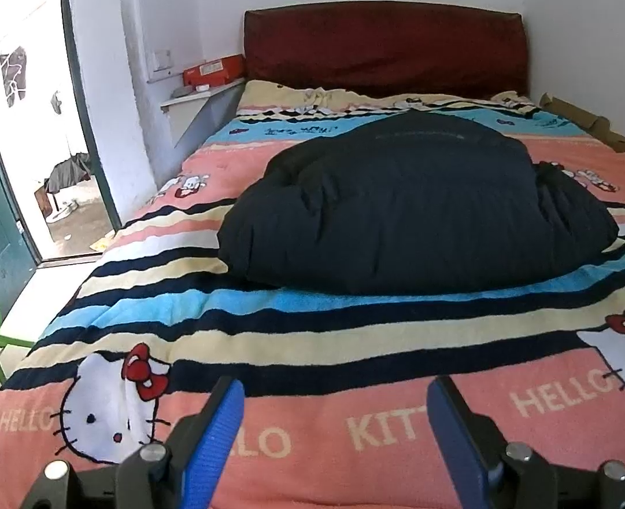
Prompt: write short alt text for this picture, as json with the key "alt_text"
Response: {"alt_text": "a robot gripper facing a bed with a striped hello kitty blanket and a puffy dark garment lying on top"}

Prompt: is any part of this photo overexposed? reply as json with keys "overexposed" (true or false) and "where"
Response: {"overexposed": true, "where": "the bright area through the doorway on the left"}

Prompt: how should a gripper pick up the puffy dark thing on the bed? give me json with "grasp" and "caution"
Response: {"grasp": "pinch a fold of the fabric firmly and lift slowly", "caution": "it's soft and bulky, so avoid grabbing the bedding underneath along with it"}

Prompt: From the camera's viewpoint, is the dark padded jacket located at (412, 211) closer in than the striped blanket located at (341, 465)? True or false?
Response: false

